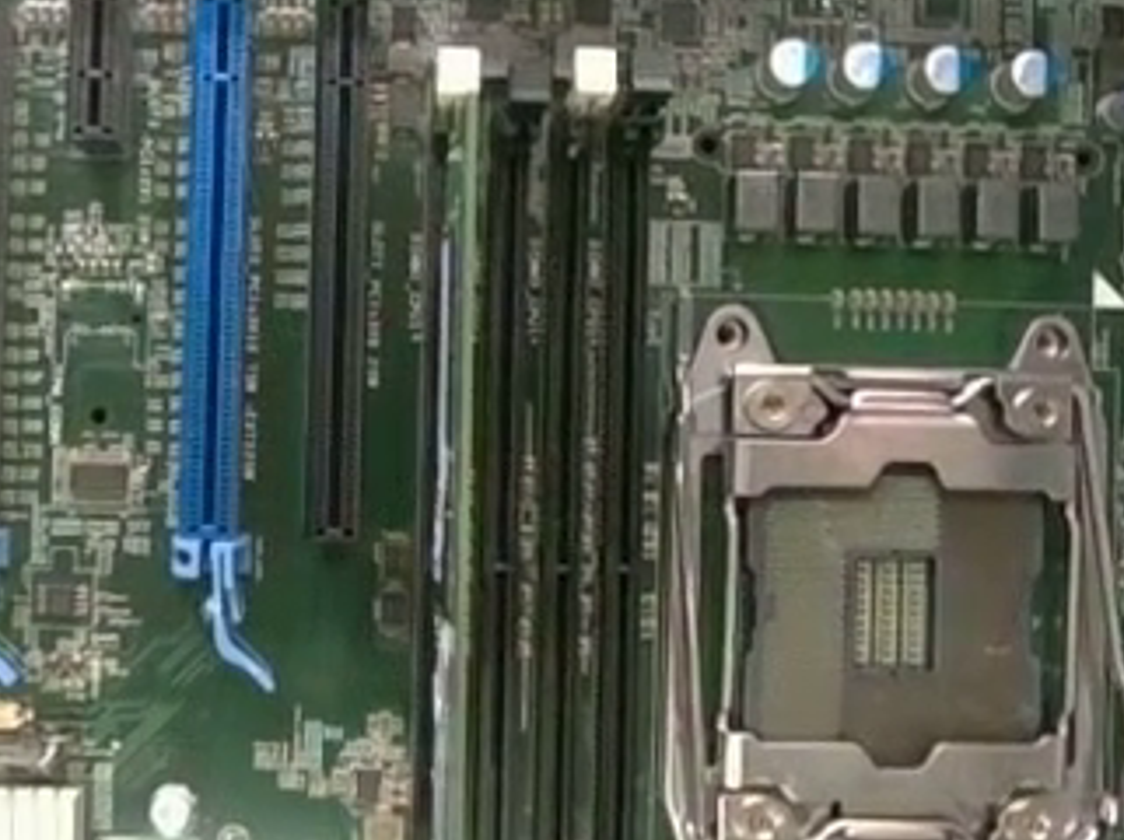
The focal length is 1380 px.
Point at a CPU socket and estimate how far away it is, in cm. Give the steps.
Position in the image: (891, 610)
Opposite edges: (663, 610), (1115, 610)
Span in the image = 1115 − 663 = 452 px
Physical span ≈ 7.9 cm
Depth = focal length × physical span / span in the image = 1380 × 7.9 / 452 = 24.1 cm
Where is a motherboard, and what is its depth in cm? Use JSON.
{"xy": [78, 439], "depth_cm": 23.3}
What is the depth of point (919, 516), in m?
0.233
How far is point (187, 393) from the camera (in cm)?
22.8
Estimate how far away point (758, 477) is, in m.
0.230
